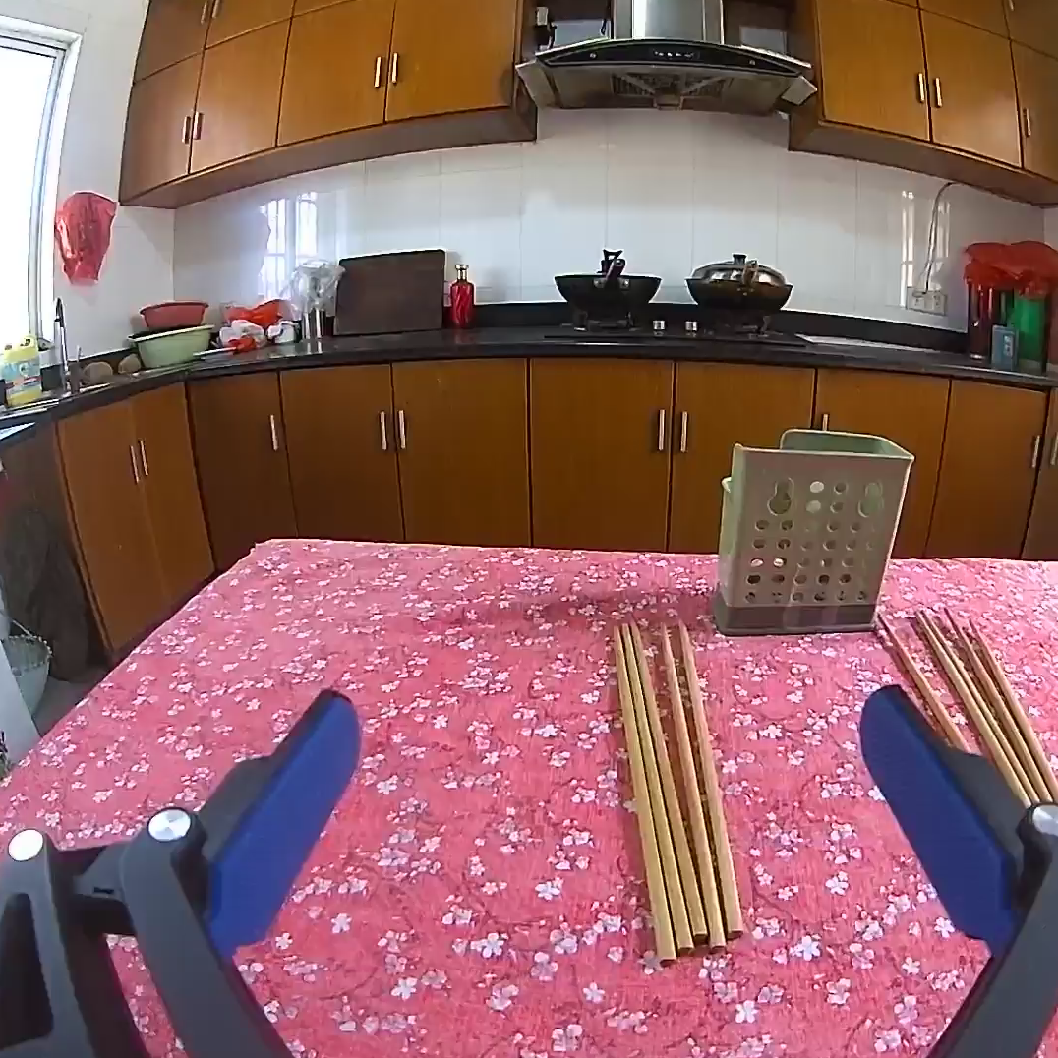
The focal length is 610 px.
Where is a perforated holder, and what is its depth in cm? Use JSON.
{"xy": [803, 535], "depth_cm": 41.1}
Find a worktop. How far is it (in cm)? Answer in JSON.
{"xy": [441, 674], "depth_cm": 37.9}
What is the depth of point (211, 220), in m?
1.867
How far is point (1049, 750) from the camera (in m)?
0.291
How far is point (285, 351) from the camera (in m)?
1.652
